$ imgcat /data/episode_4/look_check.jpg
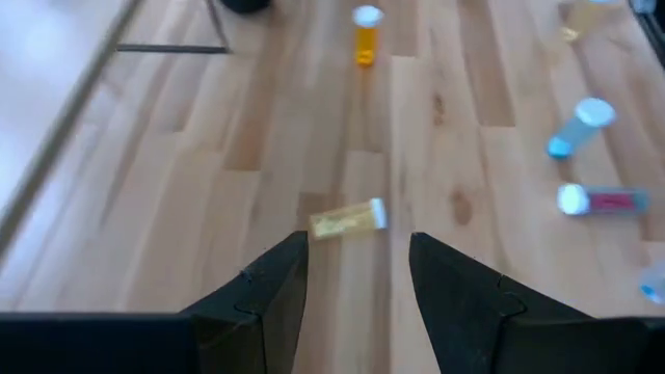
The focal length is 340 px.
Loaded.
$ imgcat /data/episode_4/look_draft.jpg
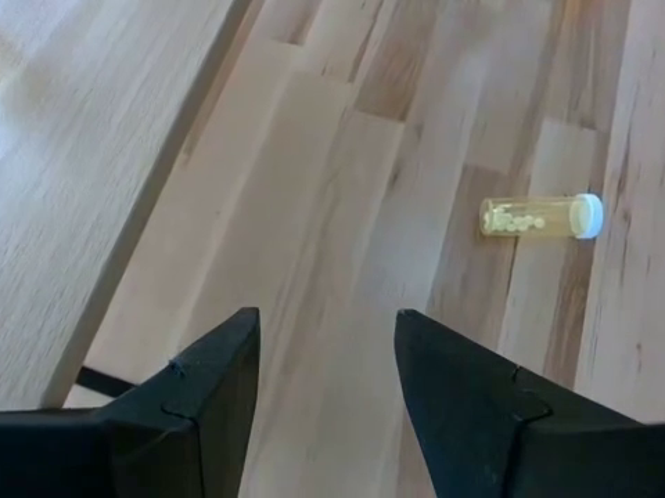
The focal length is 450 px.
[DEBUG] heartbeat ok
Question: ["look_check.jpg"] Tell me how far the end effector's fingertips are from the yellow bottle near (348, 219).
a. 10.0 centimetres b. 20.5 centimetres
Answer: b

